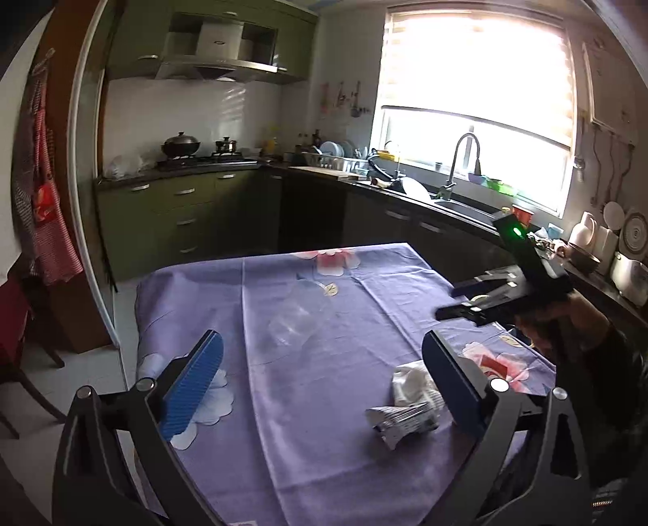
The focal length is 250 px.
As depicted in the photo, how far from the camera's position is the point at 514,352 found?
343 mm

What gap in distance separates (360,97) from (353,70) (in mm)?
279

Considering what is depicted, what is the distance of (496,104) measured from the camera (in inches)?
39.82

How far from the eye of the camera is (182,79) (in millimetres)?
1395

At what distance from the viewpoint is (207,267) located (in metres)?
0.456

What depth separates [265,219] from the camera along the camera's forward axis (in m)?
1.916

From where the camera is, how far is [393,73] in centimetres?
141.2

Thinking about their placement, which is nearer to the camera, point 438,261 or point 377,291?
point 377,291

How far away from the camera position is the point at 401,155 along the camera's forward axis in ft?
5.364

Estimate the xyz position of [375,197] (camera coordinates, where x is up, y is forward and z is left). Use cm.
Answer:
(32.5, 115.4, -25.8)

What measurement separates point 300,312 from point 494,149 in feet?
5.031

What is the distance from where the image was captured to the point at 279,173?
1658 millimetres

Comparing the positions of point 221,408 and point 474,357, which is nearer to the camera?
point 221,408

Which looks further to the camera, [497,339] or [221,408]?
[497,339]

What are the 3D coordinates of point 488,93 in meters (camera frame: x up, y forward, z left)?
(1.078, 1.020, -1.045)

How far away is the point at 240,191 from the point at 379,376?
1.752m

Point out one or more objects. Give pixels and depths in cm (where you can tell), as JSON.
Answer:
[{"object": "crumpled white wrapper", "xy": [409, 400], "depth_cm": 24.2}, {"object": "clear plastic bottle", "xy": [301, 315]}, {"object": "purple flowered tablecloth", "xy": [283, 444], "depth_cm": 20.6}, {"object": "table", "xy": [384, 317], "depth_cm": 42.2}]

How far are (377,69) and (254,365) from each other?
203.1 centimetres
